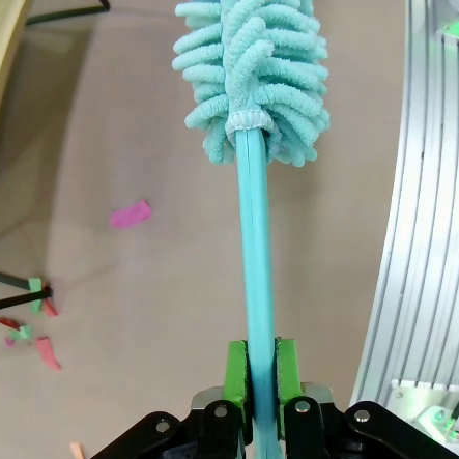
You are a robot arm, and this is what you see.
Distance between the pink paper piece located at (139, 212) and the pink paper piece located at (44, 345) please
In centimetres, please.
22.9
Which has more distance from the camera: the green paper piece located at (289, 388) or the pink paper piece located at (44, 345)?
pink paper piece
